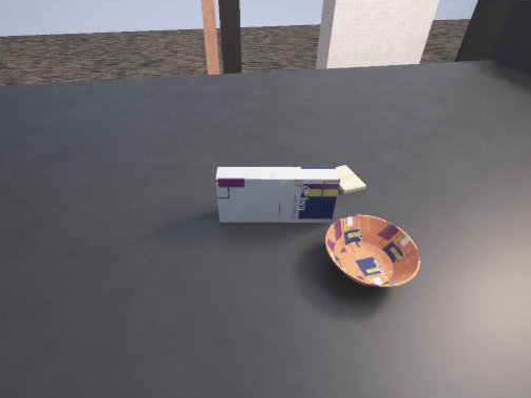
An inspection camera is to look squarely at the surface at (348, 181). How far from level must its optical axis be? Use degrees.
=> 90 deg
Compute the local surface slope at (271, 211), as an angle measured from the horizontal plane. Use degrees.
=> 90 deg
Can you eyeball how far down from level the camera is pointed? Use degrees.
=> 41 deg
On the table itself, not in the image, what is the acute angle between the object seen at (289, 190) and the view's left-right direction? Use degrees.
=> 1 deg
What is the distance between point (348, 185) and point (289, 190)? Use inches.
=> 5 inches
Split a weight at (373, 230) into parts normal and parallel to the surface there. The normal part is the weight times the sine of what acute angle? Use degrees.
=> 34 deg
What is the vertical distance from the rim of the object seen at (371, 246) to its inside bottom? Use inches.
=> 1 inch
